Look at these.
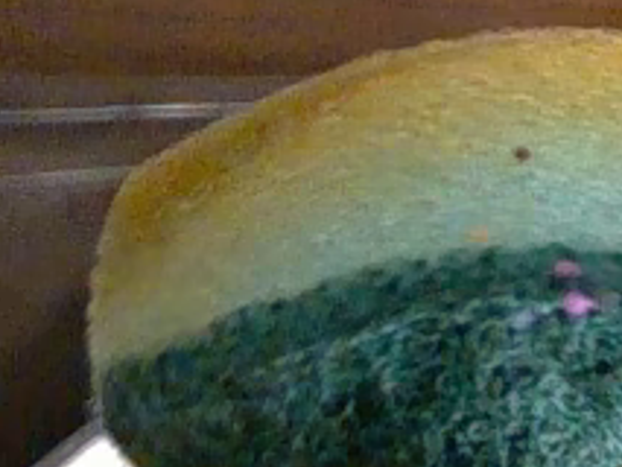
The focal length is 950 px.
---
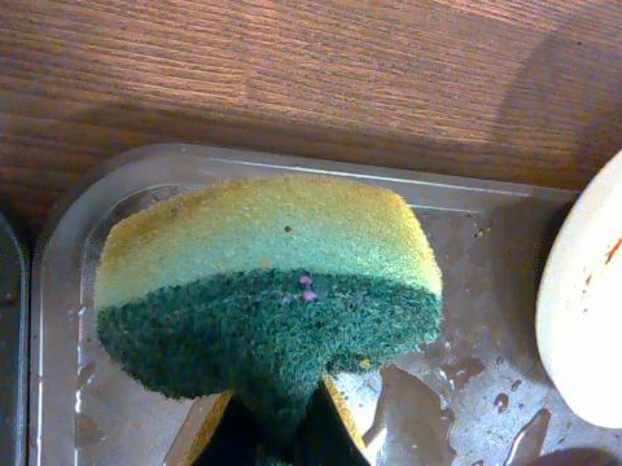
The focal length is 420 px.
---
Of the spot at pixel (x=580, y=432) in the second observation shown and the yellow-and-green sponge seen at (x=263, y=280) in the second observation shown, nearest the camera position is the yellow-and-green sponge seen at (x=263, y=280) in the second observation shown.
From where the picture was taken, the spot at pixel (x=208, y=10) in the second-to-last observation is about 16cm away.
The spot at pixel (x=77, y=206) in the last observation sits 14cm from the camera.
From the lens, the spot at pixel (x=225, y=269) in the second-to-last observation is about 7cm away.
